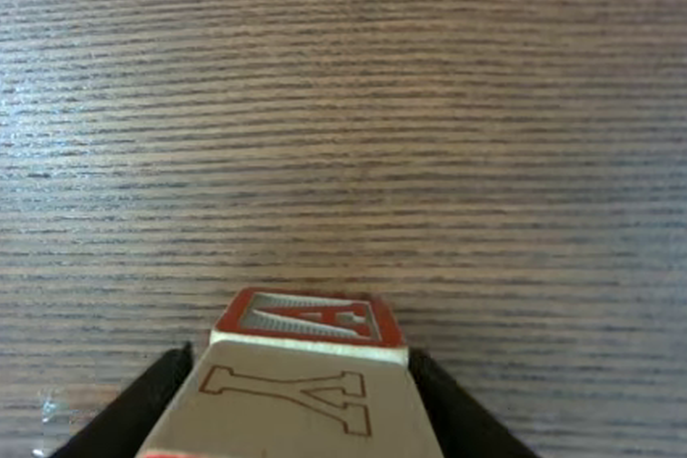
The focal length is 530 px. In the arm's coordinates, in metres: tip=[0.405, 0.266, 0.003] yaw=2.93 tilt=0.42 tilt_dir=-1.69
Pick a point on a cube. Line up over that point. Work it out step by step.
Cube: at (305, 320)
Spot straight below the gripper: (299, 349)
Error right in the image ≈ 0.002 m
Error up in the image ≈ 0.012 m
Image right, in the arm's axes = (cos(yaw), sin(yaw)) = (cos(2.93), sin(2.93)) = (-0.978, 0.210)
Image up, in the arm's axes = (-sin(yaw), cos(yaw)) = (-0.210, -0.978)
Move = error right × image right + error up × image up = 0.002 × (-0.978, 0.210) + 0.012 × (-0.210, -0.978) = (-0.004, -0.011) m
Target = tip + move = (0.405, 0.266) + (-0.004, -0.011) = (0.401, 0.255) m
Distance to move = √((-0.004)² + (-0.011)²) = 0.012 m
Lined up already (within 0.02 m)? 0.012 < 0.02, so yes
